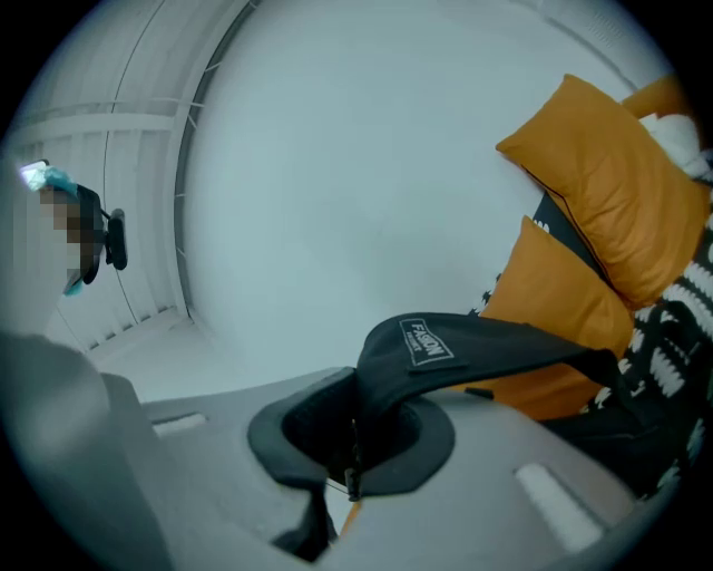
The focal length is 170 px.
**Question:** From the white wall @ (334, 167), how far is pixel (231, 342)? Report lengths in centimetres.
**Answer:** Somewhere around 165.5 cm.

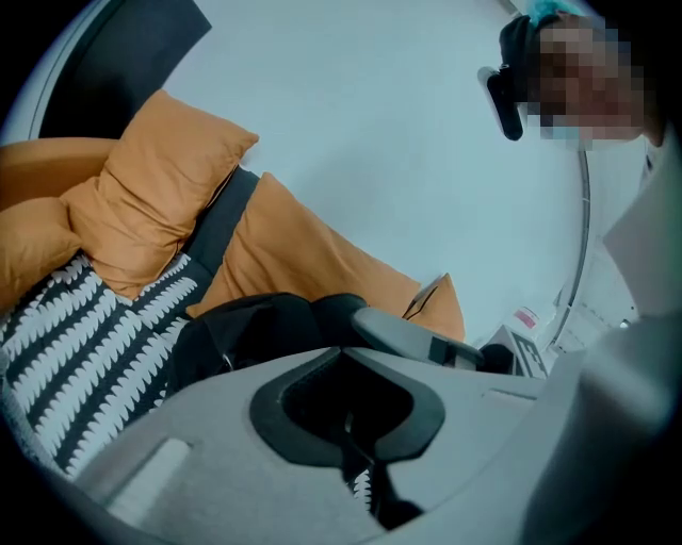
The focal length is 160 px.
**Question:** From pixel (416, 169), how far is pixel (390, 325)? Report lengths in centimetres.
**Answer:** Somewhere around 54.4 cm.

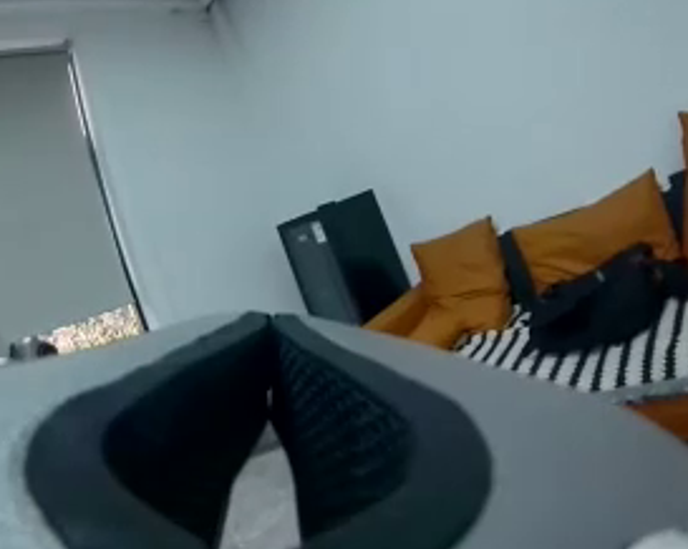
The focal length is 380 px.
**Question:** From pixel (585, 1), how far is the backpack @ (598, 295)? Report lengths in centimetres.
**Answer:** Somewhere around 99.0 cm.

